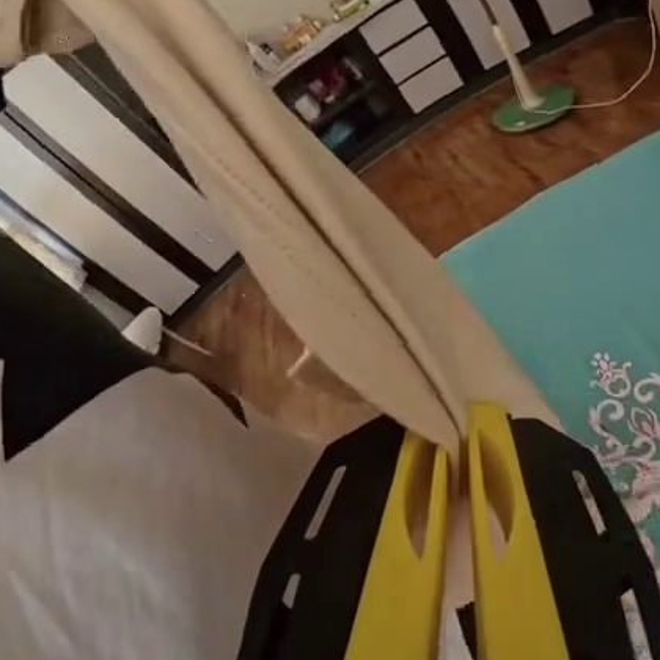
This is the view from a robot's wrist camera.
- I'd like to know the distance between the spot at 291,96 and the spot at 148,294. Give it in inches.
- 68.9 in
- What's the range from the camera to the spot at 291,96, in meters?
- 2.749 m
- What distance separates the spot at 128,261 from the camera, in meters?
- 3.201 m
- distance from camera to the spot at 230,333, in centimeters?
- 283.7 cm
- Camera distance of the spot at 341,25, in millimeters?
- 2378 mm
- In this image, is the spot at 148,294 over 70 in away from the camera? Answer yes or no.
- Yes
